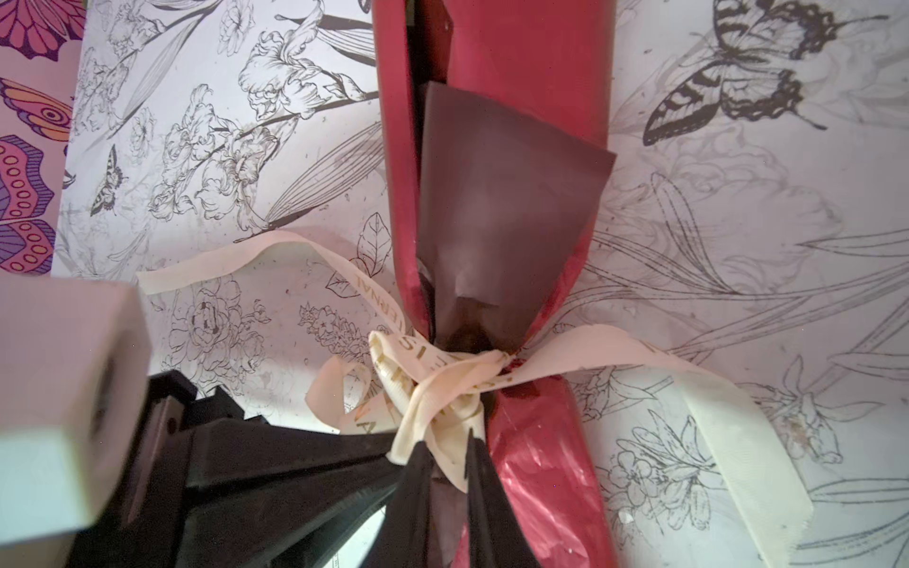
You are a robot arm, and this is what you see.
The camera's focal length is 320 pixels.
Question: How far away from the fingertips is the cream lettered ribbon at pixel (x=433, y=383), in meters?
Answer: 0.025 m.

